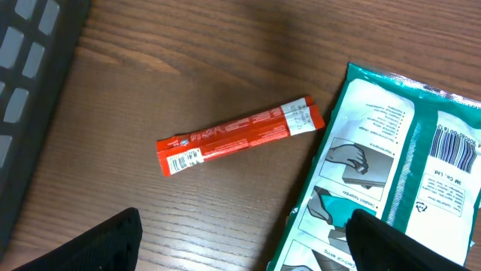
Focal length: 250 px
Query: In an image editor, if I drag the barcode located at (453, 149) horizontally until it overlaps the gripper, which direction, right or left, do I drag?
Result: left
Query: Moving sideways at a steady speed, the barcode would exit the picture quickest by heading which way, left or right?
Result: right
